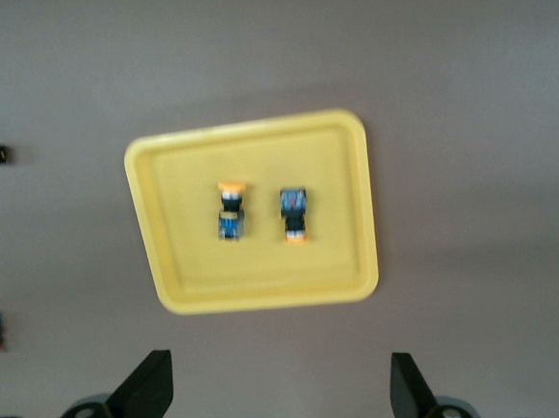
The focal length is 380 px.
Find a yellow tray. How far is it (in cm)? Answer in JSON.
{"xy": [205, 273], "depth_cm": 58.8}
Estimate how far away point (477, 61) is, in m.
0.473
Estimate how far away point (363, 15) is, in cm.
47.1
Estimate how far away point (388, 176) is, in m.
0.521
